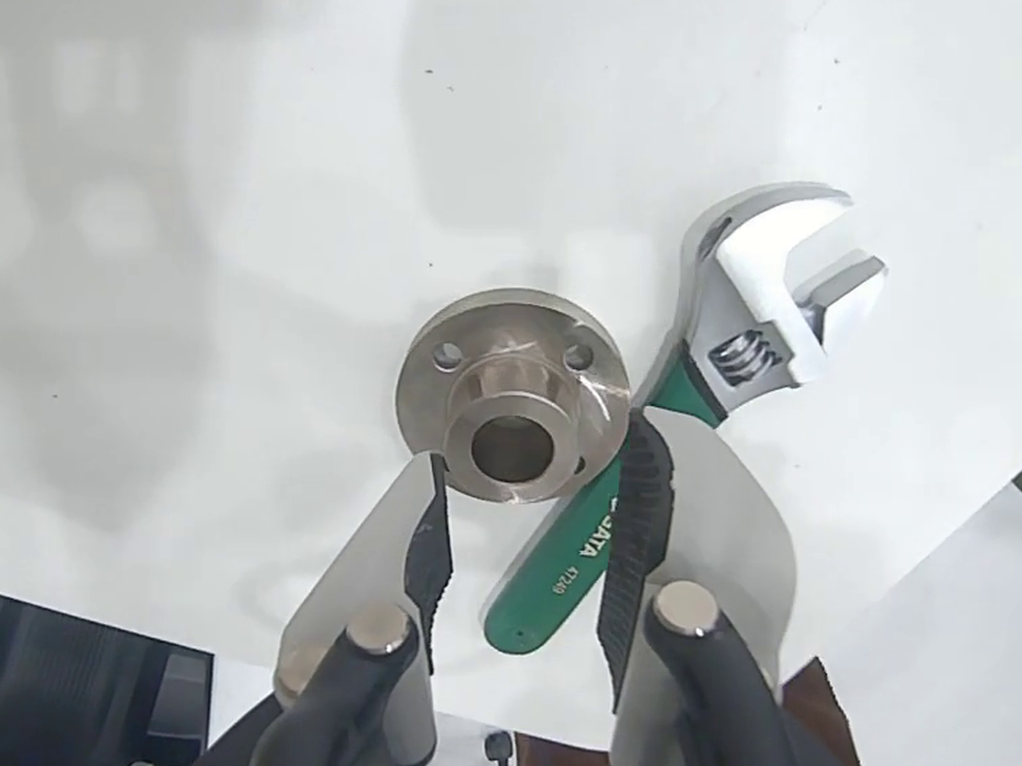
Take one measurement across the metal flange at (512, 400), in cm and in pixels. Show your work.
True size: about 4.9 cm
Opposite edges: (480, 498), (548, 293)
Size in pixels = sqrt((548 - 480)^2 + (498 - 293)^2) = 216 px
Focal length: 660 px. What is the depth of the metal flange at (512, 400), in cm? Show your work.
Distance from the camera = focal length * true size / size in pixels = 660 * 4.9 / 216 = 15.0 cm
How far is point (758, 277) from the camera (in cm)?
13.5
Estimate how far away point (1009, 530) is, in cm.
107.0
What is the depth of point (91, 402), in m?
0.166
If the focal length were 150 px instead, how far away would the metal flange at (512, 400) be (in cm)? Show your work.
Distance from the camera = focal length * true size / size in pixels = 150 * 4.9 / 216 = 3.4 cm
